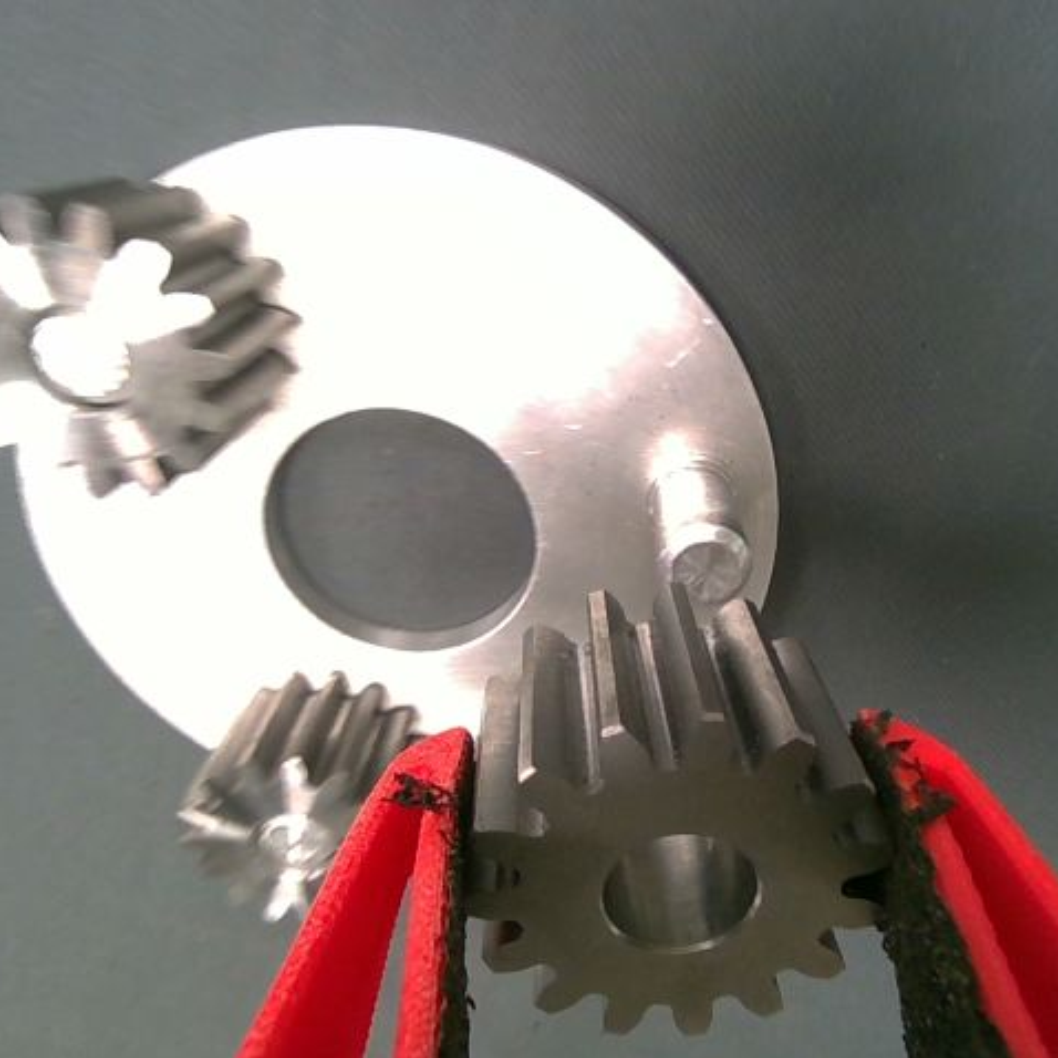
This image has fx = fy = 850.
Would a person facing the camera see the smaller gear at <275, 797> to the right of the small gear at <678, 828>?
Yes
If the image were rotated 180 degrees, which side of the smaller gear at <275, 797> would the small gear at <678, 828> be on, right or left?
Left
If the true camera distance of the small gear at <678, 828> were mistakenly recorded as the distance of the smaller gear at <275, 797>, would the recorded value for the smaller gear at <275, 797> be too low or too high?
Too low
